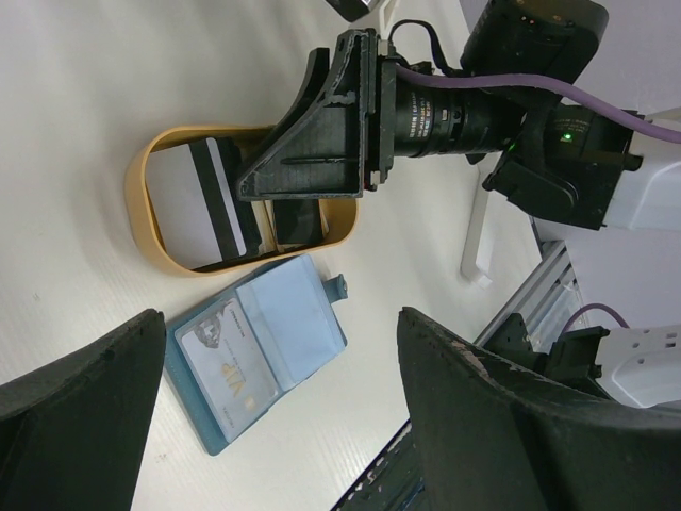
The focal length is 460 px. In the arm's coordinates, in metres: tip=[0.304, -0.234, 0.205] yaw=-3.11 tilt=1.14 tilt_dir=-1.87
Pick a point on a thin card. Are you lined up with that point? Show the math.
Thin card: pixel (229, 366)
Where the gripper would land if it went straight down: (110, 321)
Gap right in the image ≈ 0.086 m
Gap up in the image ≈ -0.034 m
Image right, in the arm's axes = (cos(yaw), sin(yaw)) = (cos(-3.11), sin(-3.11)) = (-1.000, -0.032)
Image up, in the arm's axes = (-sin(yaw), cos(yaw)) = (0.032, -1.000)
Move = gap right * image right + gap up * image up = 0.086 * (-1.000, -0.032) + (-0.034) * (0.032, -1.000) = (-0.087, 0.031) m
New position = tip + move = (0.304, -0.234) + (-0.087, 0.031) = (0.217, -0.203) m
Distance to move = sqrt((-0.087)^2 + 0.031^2) = 0.092 m
Lined up (within 0.02 m)? 0.092 >= 0.02, so no
